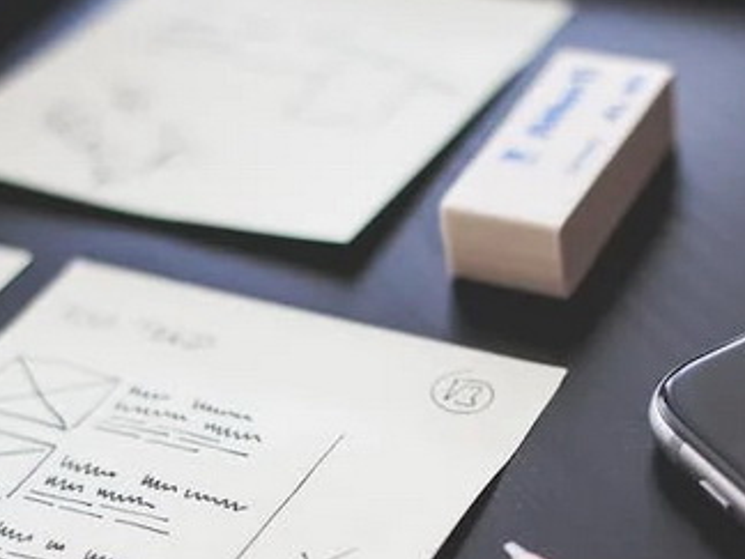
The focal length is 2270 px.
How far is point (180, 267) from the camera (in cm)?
32.7
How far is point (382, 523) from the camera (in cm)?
27.6
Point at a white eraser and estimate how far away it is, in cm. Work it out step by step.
Pixel: (559, 173)
Opposite edges: (472, 279), (649, 60)
Size in the image = √((649 − 472)² + (279 − 60)²) = 282 px
Physical size ≈ 3.9 cm
Depth = focal length × physical size ÷ size in the image = 2270 × 3.9 ÷ 282 = 31.4 cm
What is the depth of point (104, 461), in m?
0.291
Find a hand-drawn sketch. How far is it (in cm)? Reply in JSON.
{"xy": [143, 518], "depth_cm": 28.1}
